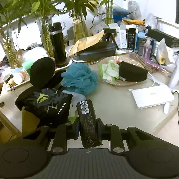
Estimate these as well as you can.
I need to know which is nearer the camera, the cardboard box at pixel <29, 121> or the black sponge at pixel <132, 71>.
A. the cardboard box B. the black sponge
A.
Which one's nearer, the white box at pixel <152, 95> or the black flask at pixel <58, 44>?
A. the white box B. the black flask
A.
what depth is the black round cushion at pixel <42, 71> at
A. 32.7 centimetres B. 47.2 centimetres
A.
Camera-to-point <81, 76> range?
A. 18.6 centimetres B. 5.9 centimetres C. 33.0 centimetres D. 10.5 centimetres
C.
Check: point <134, 82> nearer than 20 centimetres to camera?
A. No B. Yes
A.
